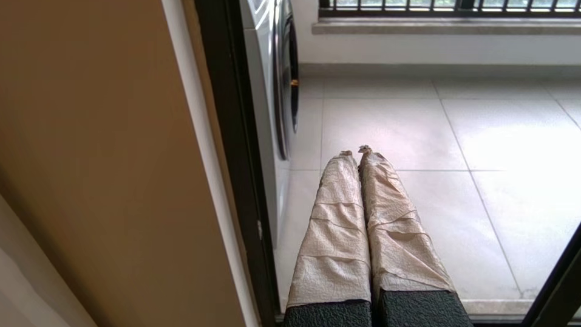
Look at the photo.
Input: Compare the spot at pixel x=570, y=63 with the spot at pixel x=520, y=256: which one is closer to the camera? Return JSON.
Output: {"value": "spot at pixel x=520, y=256"}
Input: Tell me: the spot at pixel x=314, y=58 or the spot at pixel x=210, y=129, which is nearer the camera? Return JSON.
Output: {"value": "spot at pixel x=210, y=129"}
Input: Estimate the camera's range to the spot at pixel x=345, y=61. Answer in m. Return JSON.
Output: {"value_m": 2.21}
